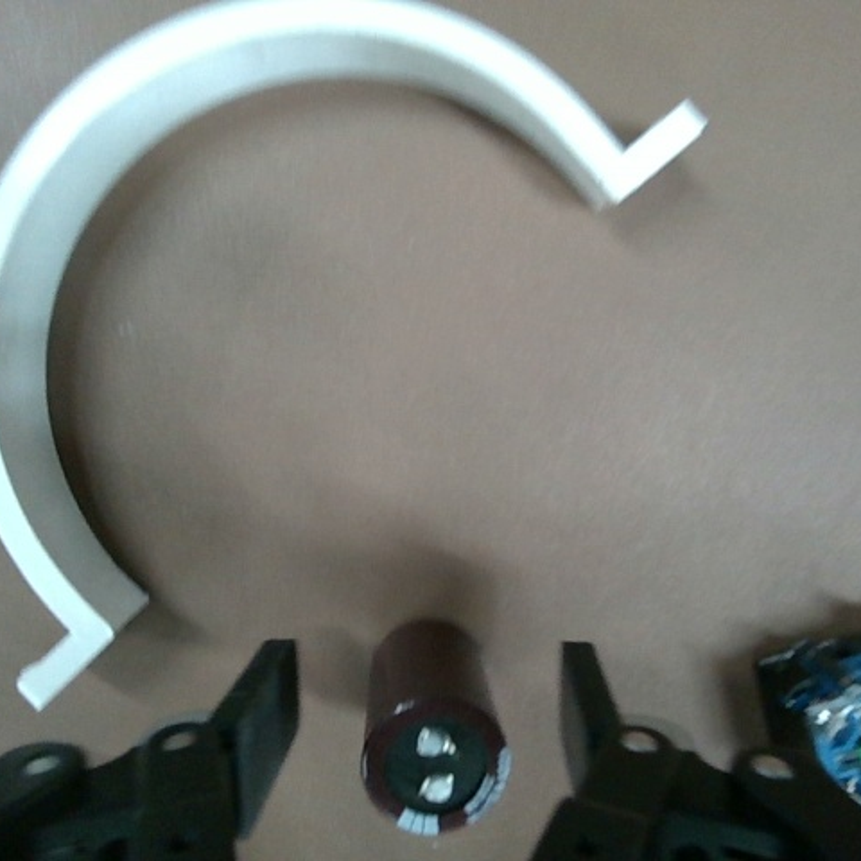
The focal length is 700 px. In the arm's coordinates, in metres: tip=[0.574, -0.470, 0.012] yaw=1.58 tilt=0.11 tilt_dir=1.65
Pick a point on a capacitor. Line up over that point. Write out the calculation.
Capacitor: pixel (434, 757)
Going straight down, the gripper lands at: (426, 701)
Gap right in the image: about 0.000 m
Gap up in the image: about 0.002 m
Image right, in the arm's axes = (cos(yaw), sin(yaw)) = (cos(1.58), sin(1.58)) = (-0.009, 1.000)
Image up, in the arm's axes = (-sin(yaw), cos(yaw)) = (-1.000, -0.009)
Move = gap right * image right + gap up * image up = 0.000 * (-0.009, 1.000) + 0.002 * (-1.000, -0.009) = (-0.002, 0.000) m
Goal = tip + move = (0.574, -0.470) + (-0.002, 0.000) = (0.572, -0.470) m
Distance to move = sqrt((-0.002)^2 + 0.000^2) = 0.002 m
Lined up before moving (within 0.02 m)? 0.002 < 0.02, so yes
